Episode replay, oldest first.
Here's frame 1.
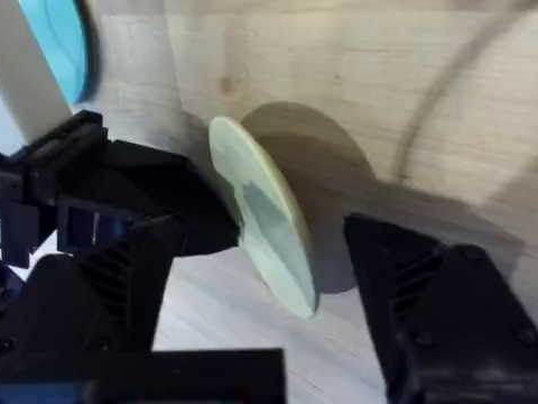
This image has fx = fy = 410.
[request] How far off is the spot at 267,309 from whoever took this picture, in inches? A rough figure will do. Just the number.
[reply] 11
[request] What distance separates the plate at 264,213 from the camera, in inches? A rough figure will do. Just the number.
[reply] 8
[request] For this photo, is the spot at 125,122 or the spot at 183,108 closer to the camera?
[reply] spot at 183,108
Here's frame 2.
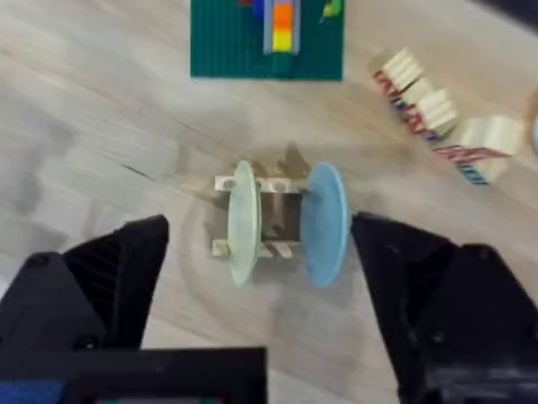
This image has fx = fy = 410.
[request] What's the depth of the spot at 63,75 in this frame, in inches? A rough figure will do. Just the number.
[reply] 16
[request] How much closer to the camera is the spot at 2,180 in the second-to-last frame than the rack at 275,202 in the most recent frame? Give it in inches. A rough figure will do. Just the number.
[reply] 10
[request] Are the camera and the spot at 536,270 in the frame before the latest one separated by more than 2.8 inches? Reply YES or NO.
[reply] YES
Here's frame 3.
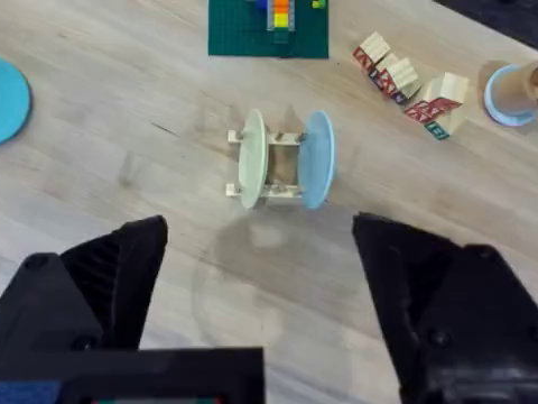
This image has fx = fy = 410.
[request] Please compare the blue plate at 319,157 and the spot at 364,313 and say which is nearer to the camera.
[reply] blue plate at 319,157
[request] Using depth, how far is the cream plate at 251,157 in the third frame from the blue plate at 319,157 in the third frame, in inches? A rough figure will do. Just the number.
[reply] 3
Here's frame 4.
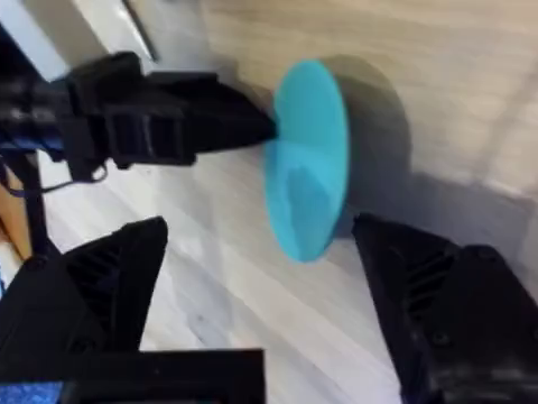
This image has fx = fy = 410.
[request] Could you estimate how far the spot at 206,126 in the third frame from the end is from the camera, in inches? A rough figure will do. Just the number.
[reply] 17
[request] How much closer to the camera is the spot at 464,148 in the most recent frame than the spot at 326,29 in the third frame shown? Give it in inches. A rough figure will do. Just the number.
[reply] 14
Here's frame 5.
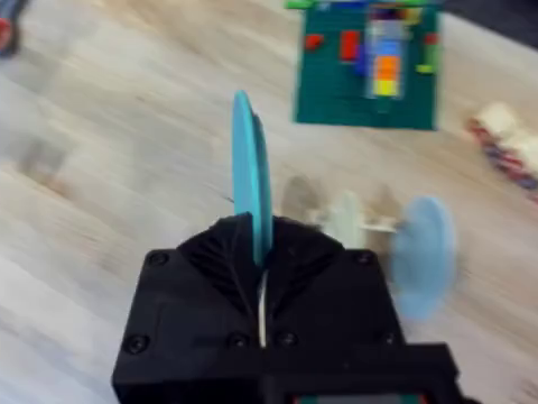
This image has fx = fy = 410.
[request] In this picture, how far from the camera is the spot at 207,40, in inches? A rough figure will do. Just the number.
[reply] 19
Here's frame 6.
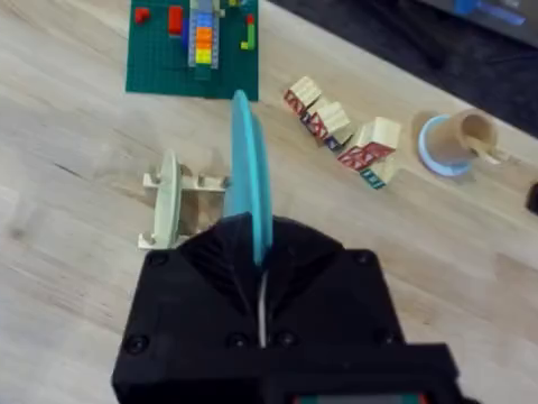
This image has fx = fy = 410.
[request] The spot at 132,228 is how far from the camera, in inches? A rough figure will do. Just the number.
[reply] 18
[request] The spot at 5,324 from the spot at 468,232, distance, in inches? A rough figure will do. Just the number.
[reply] 22
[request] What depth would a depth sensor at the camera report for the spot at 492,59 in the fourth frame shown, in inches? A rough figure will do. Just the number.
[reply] 7
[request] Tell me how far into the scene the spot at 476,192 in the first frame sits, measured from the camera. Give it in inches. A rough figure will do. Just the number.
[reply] 7
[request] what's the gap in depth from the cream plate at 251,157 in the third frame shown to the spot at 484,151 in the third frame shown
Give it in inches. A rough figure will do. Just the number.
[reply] 4
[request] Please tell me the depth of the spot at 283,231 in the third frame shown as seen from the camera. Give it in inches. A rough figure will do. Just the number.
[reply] 21
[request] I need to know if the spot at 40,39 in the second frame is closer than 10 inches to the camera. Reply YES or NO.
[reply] NO
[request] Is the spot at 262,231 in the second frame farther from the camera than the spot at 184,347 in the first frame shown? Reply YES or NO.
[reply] YES
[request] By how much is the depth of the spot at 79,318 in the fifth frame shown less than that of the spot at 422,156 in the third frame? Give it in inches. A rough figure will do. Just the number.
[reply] 4
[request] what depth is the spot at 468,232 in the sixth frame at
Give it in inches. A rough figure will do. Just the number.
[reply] 21
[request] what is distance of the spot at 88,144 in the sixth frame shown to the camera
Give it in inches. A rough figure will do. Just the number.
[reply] 18
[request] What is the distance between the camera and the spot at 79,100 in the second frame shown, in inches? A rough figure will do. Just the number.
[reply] 16
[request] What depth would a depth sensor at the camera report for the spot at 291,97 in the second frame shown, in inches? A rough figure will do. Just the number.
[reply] 17
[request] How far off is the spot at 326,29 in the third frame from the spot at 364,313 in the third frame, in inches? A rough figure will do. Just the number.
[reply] 15
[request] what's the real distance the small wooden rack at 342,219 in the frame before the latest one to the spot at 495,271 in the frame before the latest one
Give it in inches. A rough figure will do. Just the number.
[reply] 7
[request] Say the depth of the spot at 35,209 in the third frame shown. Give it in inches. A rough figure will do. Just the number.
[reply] 20
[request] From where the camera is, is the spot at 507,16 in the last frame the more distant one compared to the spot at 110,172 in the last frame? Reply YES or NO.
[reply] YES
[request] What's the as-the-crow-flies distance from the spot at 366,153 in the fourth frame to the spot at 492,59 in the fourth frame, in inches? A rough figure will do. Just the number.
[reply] 3
